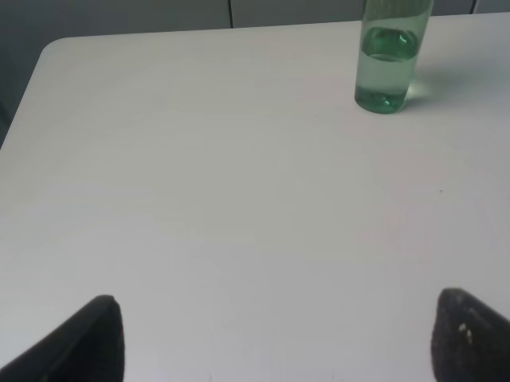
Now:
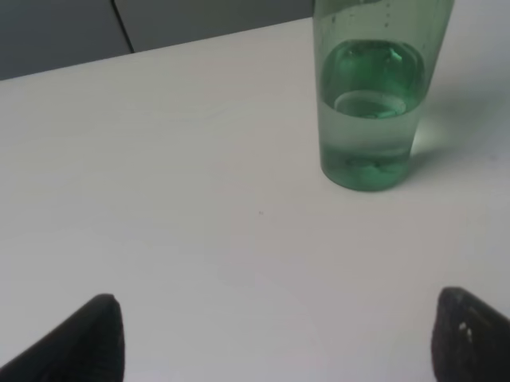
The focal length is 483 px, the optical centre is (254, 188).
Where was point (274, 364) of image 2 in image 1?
[312, 178]
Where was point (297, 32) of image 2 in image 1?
[346, 28]
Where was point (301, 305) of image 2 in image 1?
[330, 157]
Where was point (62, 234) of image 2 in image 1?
[198, 111]
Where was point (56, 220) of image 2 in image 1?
[194, 104]
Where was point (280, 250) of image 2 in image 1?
[322, 133]
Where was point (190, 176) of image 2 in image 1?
[273, 93]
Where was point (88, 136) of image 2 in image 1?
[212, 66]
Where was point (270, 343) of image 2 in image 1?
[311, 170]
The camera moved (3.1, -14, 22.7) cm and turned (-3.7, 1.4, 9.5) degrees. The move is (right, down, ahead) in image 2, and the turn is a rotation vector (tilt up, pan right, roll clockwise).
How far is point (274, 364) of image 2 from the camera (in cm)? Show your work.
Same point in image 1: (312, 178)
Lens distortion: small
Corrected for the turn = (312, 178) rotated by (3.7, -1.4, -9.5) degrees = (295, 138)
Shift in y = 138 - 364 = -226 px
Pixels from centre = 138 - 188 = -50 px
Depth = (focal length × move down - pixels from centre × move ahead) / shift = (483 × (-14) - (-50) × 22.7) / (-226) = (-6762 - (-1135)) / (-226) = -5627 / (-226) = 24.9 cm
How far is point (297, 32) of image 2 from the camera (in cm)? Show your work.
Same point in image 1: (346, 28)
Lens distortion: small
Corrected for the turn = (346, 28) rotated by (3.7, -1.4, -9.5) degrees = (305, -19)
Shift in y = -19 - 32 = -51 px
Pixels from centre = -19 - 188 = -207 px
Depth = (focal length × move down - pixels from centre × move ahead) / shift = (483 × (-14) - (-207) × 22.7) / (-51) = (-6762 - (-4698.9)) / (-51) = -2063.1 / (-51) = 40.5 cm
